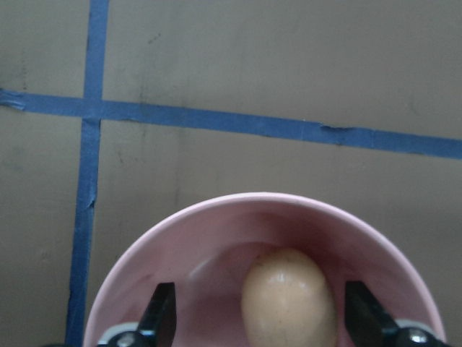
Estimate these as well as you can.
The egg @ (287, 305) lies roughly 0.025 meters from the fingertips.
